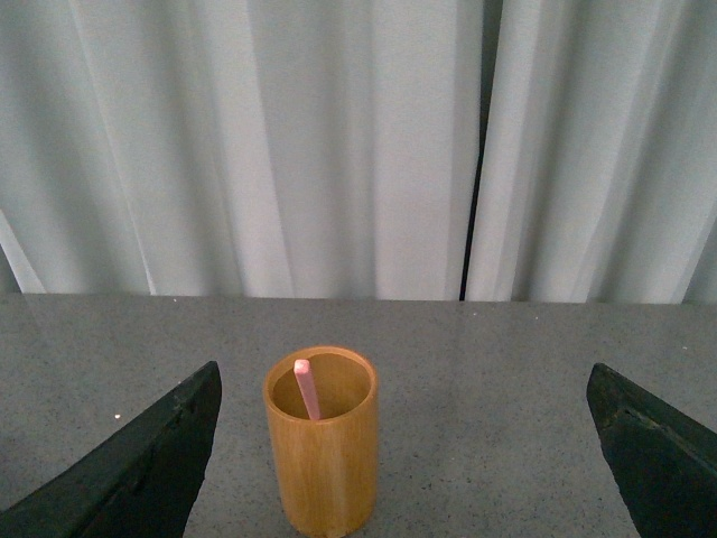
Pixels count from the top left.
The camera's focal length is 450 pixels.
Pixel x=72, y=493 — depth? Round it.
0.06 m
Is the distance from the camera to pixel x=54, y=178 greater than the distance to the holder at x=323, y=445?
yes
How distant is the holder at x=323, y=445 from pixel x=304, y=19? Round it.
0.43 m
